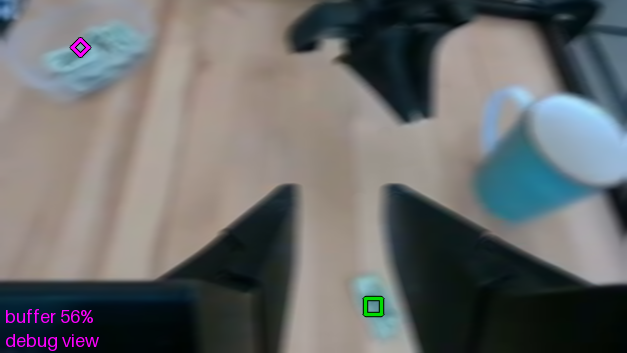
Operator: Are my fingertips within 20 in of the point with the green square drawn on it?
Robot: Yes
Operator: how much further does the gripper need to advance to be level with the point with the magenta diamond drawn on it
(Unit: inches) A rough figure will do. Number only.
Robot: 14
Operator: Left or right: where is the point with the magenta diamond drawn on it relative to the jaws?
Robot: left
